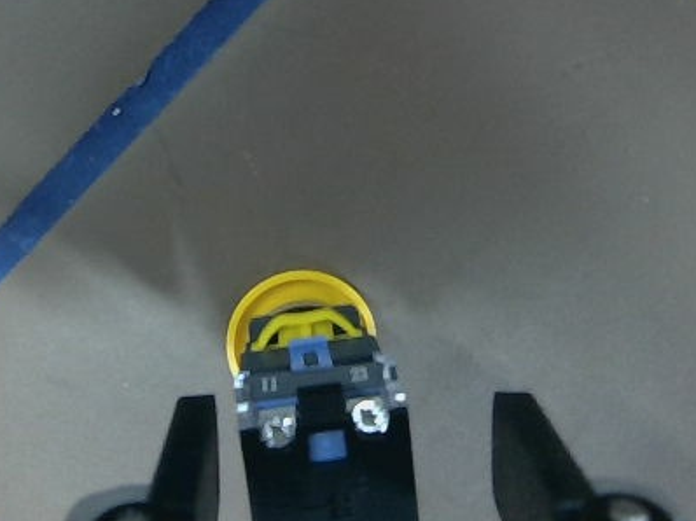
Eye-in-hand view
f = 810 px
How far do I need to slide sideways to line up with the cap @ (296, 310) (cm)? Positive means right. -1.1
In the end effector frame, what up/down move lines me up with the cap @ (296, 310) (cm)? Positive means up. 1.5
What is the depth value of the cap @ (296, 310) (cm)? 19.0
